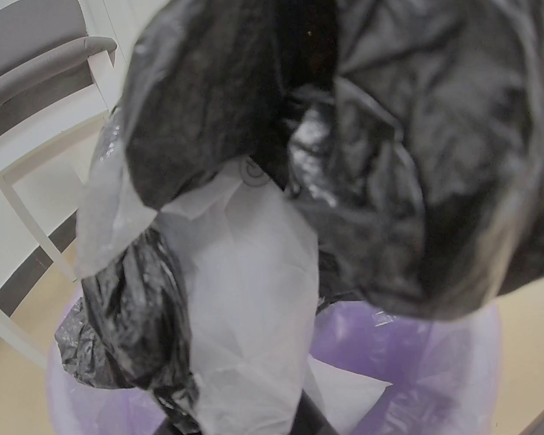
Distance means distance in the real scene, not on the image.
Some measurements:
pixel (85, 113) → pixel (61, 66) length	6.3 centimetres
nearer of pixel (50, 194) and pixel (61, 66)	Pixel (61, 66)
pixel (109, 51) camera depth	19.0 centimetres
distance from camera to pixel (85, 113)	19.6 centimetres
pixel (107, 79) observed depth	19.9 centimetres
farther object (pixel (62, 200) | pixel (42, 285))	Pixel (62, 200)
